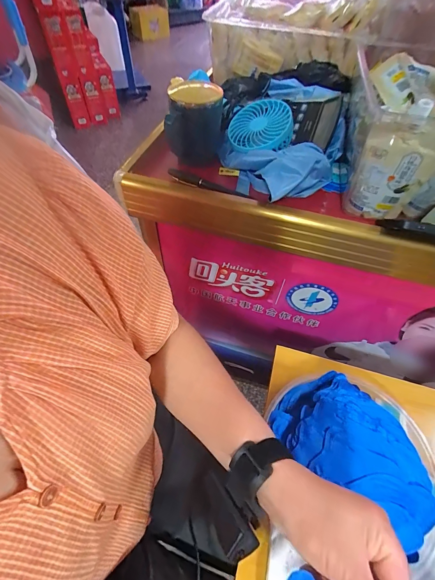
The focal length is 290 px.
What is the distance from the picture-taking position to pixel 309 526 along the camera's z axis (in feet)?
0.726

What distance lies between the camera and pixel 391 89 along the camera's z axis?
336mm

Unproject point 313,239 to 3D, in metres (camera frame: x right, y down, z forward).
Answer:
(0.132, -0.070, 0.395)

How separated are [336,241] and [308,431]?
0.255m

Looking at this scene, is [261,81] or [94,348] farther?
[261,81]

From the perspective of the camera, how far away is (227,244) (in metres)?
0.473

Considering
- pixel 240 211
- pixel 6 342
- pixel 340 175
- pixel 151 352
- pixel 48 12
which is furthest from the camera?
pixel 48 12

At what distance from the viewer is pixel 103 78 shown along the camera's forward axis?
157.3 centimetres

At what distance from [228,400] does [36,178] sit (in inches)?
10.48

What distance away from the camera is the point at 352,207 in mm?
405

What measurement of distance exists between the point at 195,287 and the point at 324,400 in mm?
322

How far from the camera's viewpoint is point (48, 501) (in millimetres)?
191

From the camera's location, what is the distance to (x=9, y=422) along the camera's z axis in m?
0.174

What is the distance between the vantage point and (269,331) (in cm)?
62.9

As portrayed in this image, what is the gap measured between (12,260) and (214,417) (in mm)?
234

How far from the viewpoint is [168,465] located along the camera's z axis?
451 mm

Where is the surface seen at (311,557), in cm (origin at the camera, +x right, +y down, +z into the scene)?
(7.0, 20.0, 21.5)

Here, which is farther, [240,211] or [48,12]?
[48,12]

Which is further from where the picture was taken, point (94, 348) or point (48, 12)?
point (48, 12)

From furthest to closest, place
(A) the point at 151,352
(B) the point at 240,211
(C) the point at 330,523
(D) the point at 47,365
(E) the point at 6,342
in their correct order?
1. (B) the point at 240,211
2. (A) the point at 151,352
3. (C) the point at 330,523
4. (D) the point at 47,365
5. (E) the point at 6,342

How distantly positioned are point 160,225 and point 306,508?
16.85 inches

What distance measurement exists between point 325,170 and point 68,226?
1.149ft

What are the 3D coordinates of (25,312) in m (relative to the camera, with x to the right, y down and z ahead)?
(-0.118, 0.014, 0.177)
